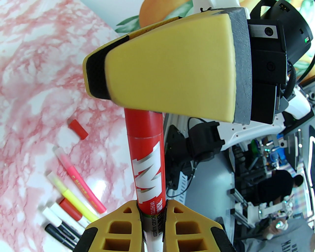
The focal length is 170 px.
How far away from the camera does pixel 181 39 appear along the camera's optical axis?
0.040 meters

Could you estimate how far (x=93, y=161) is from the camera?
0.281 m

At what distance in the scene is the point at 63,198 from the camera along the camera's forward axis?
0.209m

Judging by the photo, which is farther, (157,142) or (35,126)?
(35,126)

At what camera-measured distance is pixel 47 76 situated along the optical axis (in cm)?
26.2

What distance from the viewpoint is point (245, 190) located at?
2.539m

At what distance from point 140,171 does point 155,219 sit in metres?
0.030

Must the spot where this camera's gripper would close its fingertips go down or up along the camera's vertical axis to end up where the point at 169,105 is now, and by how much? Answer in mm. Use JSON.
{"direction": "up", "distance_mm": 51}

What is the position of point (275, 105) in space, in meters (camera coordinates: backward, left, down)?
(-0.083, -0.078, -0.013)

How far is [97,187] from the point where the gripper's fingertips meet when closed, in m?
0.204

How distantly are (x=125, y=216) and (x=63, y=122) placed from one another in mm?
244

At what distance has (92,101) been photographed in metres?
0.331

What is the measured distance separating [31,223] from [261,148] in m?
3.575

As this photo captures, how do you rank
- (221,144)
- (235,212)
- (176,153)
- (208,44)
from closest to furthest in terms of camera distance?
(208,44), (221,144), (176,153), (235,212)

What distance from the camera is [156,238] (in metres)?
0.062

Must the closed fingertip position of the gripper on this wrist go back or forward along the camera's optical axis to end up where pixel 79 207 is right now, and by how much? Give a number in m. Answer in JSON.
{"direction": "forward", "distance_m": 0.120}

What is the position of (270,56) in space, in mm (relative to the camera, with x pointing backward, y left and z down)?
(-69, -67, -40)

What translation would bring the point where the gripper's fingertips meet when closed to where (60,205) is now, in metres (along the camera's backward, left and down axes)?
(-0.101, 0.131, 0.070)

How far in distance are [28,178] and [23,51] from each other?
0.248 m

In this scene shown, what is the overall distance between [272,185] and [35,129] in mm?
2788

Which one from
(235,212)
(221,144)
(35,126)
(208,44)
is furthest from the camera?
(235,212)

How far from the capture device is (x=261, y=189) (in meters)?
2.016

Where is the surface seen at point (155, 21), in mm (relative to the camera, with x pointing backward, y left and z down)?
(-491, -9, -369)

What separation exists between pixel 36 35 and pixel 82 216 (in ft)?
1.270

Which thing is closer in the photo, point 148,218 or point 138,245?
point 138,245

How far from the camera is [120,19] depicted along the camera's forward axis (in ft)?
1.645

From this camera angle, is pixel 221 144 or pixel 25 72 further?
pixel 221 144
